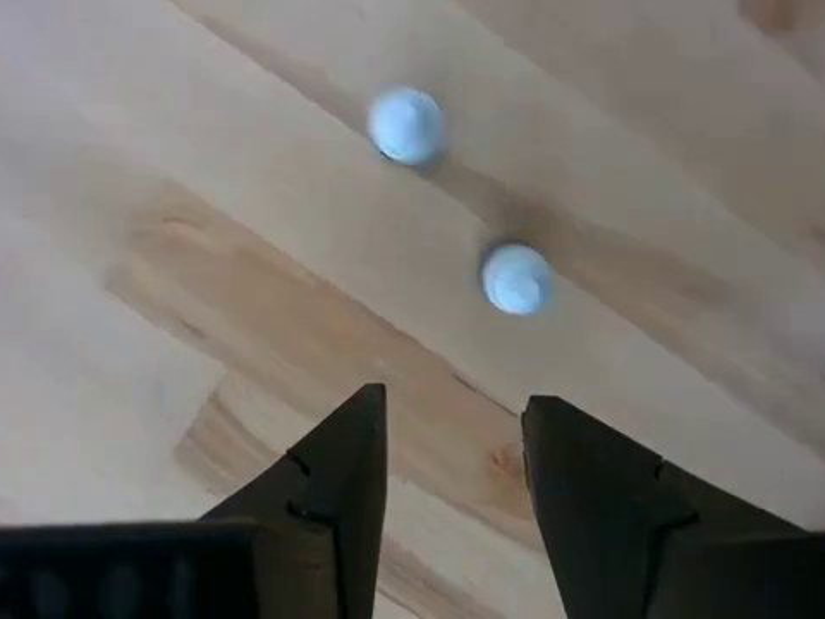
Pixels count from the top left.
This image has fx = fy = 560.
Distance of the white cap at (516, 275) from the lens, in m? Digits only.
0.136
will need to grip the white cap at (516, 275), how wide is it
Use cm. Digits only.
1.8
